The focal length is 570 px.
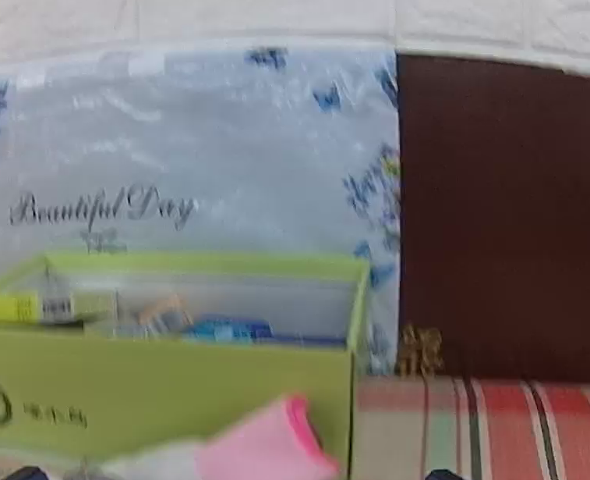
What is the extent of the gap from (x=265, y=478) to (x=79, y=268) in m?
0.30

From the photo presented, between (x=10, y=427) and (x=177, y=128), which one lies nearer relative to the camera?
(x=10, y=427)

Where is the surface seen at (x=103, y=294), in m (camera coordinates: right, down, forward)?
(-0.158, 0.043, 0.460)

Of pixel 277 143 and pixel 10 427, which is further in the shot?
pixel 277 143

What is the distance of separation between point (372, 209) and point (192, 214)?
136 mm

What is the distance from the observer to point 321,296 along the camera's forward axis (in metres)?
0.43

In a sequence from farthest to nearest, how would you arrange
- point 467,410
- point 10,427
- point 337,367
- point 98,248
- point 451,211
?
point 98,248 > point 451,211 > point 467,410 > point 10,427 > point 337,367

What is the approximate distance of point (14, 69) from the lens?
455 millimetres

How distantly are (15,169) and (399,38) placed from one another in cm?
32.8

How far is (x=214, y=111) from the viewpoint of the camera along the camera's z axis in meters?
0.42

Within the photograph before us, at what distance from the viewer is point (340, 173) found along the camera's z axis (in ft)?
1.37

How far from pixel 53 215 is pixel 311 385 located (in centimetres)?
29.3

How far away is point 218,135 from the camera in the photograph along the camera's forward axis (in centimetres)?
42.3

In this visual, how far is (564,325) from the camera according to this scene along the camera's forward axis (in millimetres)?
412

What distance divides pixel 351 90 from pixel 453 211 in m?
0.11

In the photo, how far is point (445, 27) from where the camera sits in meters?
0.40

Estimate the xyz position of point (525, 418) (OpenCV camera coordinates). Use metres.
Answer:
(0.159, 0.115, 0.358)

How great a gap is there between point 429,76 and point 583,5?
144mm

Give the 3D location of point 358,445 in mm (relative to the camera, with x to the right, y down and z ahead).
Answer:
(41, 126, 344)

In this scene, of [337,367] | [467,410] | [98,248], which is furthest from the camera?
[98,248]

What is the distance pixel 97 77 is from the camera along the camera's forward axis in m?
0.43

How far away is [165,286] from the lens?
0.45 meters

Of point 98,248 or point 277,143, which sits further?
point 98,248
